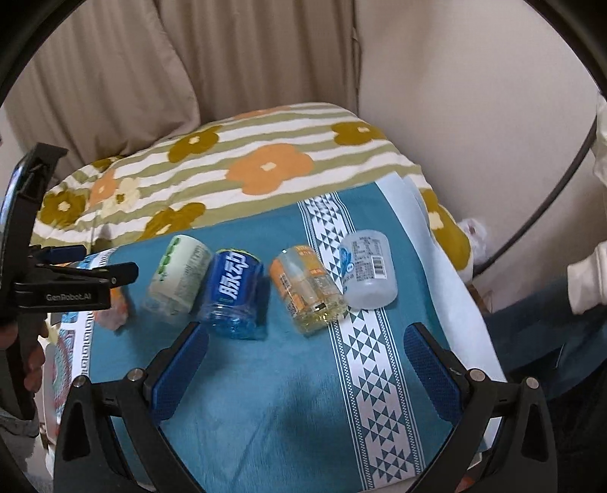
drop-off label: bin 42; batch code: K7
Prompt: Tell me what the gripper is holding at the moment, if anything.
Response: Nothing

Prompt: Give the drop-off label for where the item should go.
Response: bin 42

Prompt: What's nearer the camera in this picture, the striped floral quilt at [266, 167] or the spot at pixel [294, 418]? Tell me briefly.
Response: The spot at pixel [294, 418] is nearer the lens.

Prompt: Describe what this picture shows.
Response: An open gripper with two dark blue pads faces a blue cloth with a white patterned band, where four plastic bottle-like containers lie in front of a striped floral quilt and a curtain.

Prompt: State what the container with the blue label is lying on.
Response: The container with the blue label is on the blue cloth.

